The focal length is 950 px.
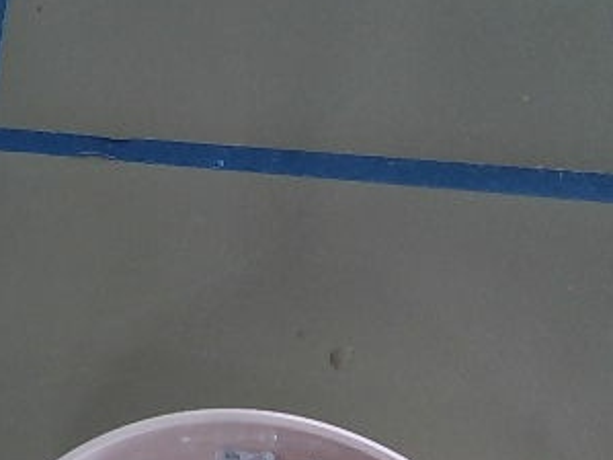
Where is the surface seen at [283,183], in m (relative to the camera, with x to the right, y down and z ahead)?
(-0.009, -0.018, 0.376)

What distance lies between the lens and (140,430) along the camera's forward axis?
0.272 metres

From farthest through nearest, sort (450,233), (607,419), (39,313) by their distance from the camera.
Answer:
(39,313) > (450,233) > (607,419)

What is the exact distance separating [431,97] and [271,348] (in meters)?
0.113

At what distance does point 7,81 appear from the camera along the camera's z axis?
0.411 m

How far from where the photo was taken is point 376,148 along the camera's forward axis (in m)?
0.370

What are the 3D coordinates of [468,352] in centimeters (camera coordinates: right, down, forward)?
(5.9, 4.5, 35.0)

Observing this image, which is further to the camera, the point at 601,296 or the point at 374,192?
the point at 374,192

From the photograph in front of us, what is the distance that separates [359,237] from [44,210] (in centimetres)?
13.6

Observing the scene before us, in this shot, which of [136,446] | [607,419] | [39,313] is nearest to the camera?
[136,446]

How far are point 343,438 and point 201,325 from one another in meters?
0.128

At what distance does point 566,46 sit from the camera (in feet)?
1.182

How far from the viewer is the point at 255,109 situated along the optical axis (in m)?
0.383

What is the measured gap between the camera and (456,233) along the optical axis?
0.358 meters

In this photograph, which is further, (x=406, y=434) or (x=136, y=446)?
(x=406, y=434)

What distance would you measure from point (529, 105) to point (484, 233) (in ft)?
0.162

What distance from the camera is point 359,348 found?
1.178 feet

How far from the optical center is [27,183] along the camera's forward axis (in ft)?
1.316

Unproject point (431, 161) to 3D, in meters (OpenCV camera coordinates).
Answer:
(0.047, -0.025, 0.364)

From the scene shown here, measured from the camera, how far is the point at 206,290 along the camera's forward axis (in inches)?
14.80

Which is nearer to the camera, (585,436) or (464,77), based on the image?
(585,436)

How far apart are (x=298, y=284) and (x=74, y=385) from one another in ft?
0.336
